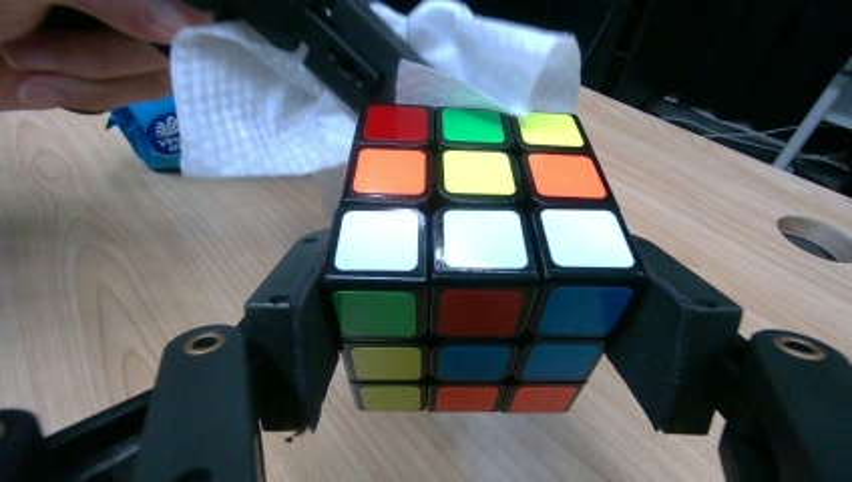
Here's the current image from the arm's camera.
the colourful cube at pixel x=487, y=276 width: 0.055 metres
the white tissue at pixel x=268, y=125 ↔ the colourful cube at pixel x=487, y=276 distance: 0.086 metres
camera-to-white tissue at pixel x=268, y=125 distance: 0.126 metres
